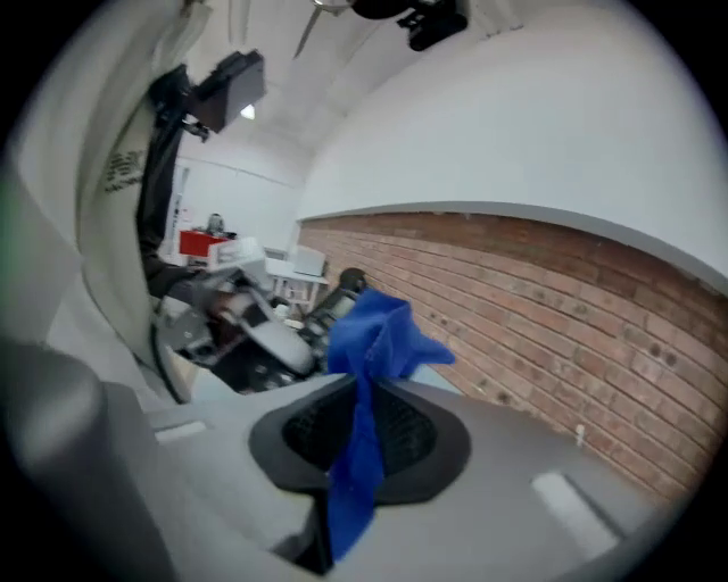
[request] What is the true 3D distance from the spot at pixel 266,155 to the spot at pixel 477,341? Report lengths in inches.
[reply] 176.8 in
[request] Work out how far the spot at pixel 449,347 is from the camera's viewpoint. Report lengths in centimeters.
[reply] 65.2 cm
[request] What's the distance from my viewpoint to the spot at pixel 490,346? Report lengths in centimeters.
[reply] 51.9 cm
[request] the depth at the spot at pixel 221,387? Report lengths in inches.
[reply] 12.6 in
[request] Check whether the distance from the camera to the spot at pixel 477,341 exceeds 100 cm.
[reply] No
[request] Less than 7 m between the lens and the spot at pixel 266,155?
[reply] Yes
